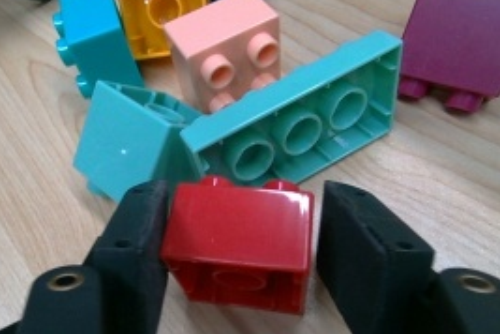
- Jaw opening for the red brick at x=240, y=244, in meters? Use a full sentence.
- The width of the red brick at x=240, y=244 is 0.030 m.
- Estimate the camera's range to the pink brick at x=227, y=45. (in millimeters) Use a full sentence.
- The range from the camera to the pink brick at x=227, y=45 is 122 mm.
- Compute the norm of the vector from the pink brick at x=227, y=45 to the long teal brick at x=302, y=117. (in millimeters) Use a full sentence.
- The actual distance between the pink brick at x=227, y=45 and the long teal brick at x=302, y=117 is close to 33 mm.
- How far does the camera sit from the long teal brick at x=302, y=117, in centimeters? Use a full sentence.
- The camera sees the long teal brick at x=302, y=117 at a depth of 11.0 cm.
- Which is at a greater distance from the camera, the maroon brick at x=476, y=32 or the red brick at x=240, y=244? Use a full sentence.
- Of the two, the maroon brick at x=476, y=32 and the red brick at x=240, y=244, the farther is the maroon brick.
